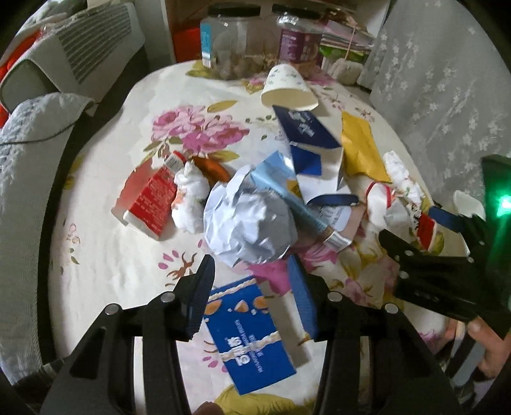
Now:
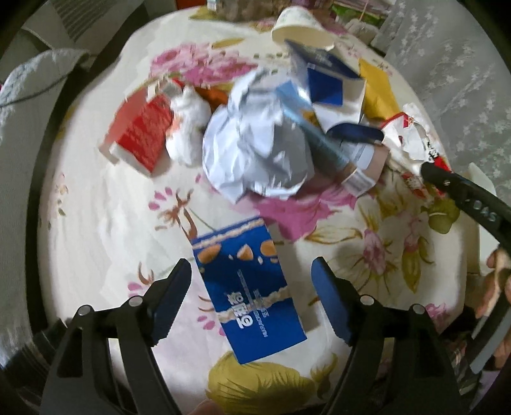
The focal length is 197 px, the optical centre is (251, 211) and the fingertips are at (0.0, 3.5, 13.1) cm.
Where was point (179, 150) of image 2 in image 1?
[183, 220]
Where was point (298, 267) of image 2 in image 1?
[286, 315]
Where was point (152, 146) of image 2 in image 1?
[160, 214]
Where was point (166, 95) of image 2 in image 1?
[170, 168]
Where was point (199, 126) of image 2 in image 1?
[200, 200]
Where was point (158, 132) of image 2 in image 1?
[164, 202]
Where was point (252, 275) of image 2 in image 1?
[248, 323]
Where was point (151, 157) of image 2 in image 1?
[159, 224]
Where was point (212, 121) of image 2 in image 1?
[211, 195]
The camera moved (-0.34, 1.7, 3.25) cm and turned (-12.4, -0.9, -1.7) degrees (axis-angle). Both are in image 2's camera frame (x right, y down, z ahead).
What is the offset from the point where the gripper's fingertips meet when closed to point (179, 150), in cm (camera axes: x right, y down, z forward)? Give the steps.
In image 1: (183, 220)
Lens distortion: too large to triangulate
Estimated depth ~ 14.2 cm
Right of the camera ~ -5.7 cm
Down from the camera ~ -4.8 cm
From the fingertips = (right, down, depth) - fingertips = (-5.7, -4.8, 14.2) - (0.0, 3.5, 13.1) = (-5.7, -8.3, 1.1) cm
Is that point where the fingertips would close? no
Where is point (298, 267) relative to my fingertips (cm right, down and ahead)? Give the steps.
In image 1: (286, 315)
Lens distortion: too large to triangulate
Estimated depth ~ 14.9 cm
Right of the camera ~ 3.7 cm
Down from the camera ~ 4.5 cm
From the fingertips = (right, down, depth) - fingertips = (3.7, 4.5, 14.9) - (0.0, 3.5, 13.1) = (3.7, 1.0, 1.8) cm
Is that point where the fingertips would close? maybe
